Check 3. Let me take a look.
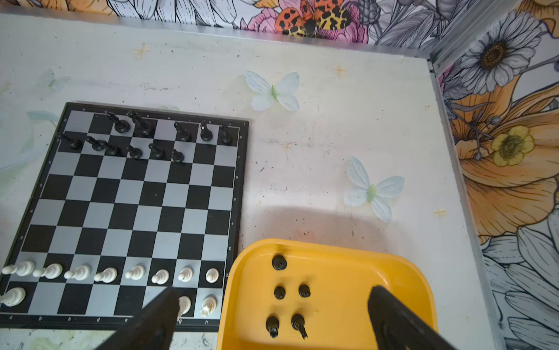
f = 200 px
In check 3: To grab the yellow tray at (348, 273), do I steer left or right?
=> Right
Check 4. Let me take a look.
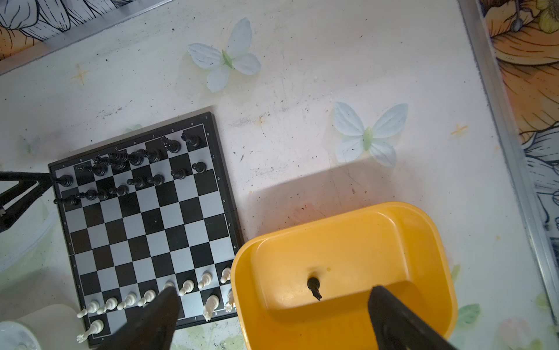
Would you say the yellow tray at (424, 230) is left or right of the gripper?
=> Right
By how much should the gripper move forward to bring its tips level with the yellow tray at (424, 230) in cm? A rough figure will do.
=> 12 cm
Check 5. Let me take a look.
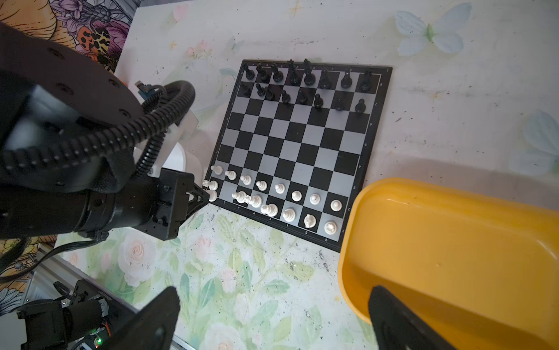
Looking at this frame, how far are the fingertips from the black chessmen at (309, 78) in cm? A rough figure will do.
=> 34 cm
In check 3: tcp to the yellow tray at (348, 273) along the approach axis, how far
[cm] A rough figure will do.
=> 14 cm
